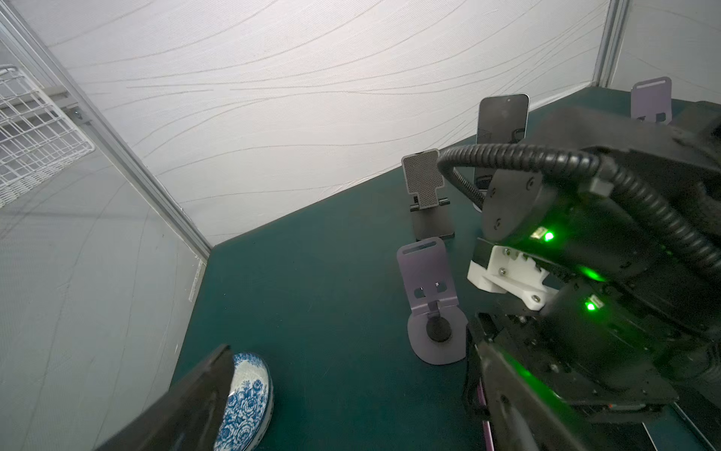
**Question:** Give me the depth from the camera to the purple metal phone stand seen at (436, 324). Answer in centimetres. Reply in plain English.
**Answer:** The purple metal phone stand seen at (436, 324) is at a depth of 35 cm.

